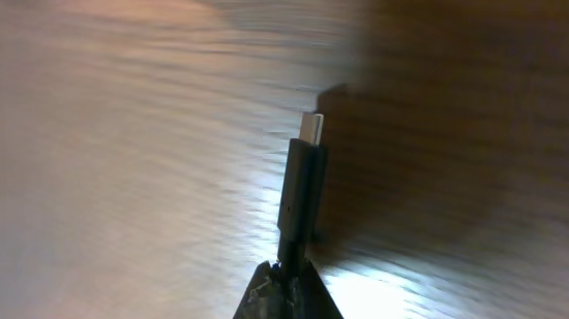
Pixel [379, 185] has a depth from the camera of 85 millimetres.
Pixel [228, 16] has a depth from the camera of 84 millimetres.
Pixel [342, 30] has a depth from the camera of 76 millimetres.
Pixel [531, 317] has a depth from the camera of 83 millimetres.
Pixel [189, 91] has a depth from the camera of 96 millimetres.
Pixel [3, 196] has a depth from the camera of 150 millimetres.
